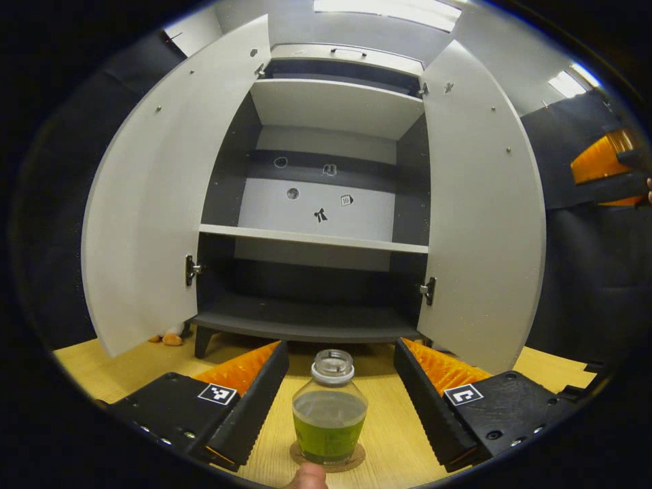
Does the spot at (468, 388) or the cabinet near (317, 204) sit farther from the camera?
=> the cabinet near (317, 204)
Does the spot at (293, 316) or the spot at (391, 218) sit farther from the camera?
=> the spot at (391, 218)
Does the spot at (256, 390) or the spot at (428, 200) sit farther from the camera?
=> the spot at (428, 200)
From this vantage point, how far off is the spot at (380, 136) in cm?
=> around 66.9 cm
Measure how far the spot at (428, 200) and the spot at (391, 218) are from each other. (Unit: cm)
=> around 24.2 cm
